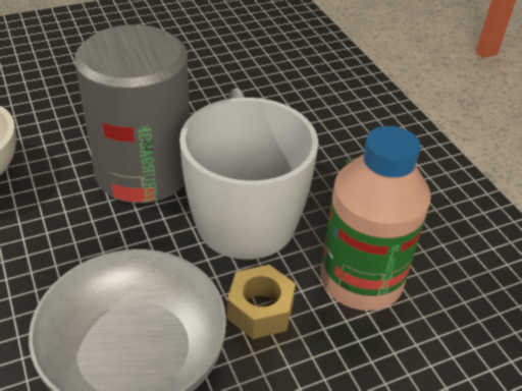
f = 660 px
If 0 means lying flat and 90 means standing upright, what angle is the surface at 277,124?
88°.
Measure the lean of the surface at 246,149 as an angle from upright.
7°.
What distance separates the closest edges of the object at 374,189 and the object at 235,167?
0.02 m.
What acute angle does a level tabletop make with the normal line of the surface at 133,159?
0°.
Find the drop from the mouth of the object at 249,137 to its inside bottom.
0.07 m.
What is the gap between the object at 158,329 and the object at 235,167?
0.03 m.
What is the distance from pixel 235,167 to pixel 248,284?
0.11 m.
